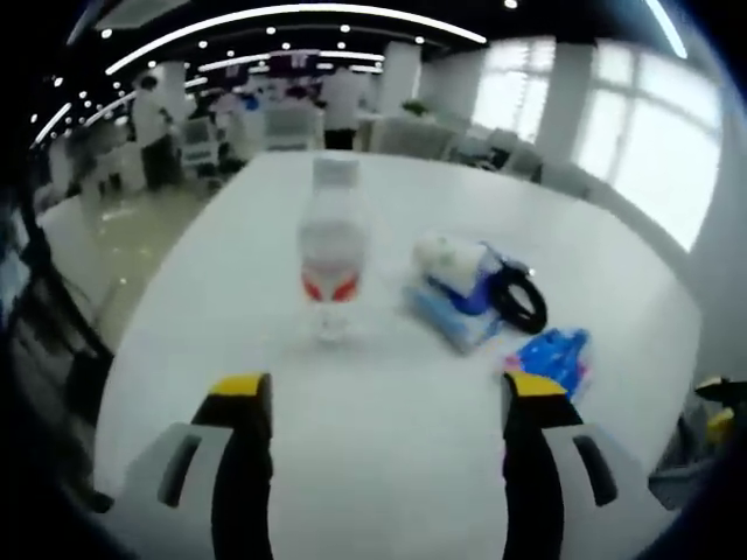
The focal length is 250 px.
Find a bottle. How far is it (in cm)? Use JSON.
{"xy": [333, 232], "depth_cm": 17.3}
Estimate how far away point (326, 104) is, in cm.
203.2
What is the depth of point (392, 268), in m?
0.357
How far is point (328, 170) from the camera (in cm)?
15.2
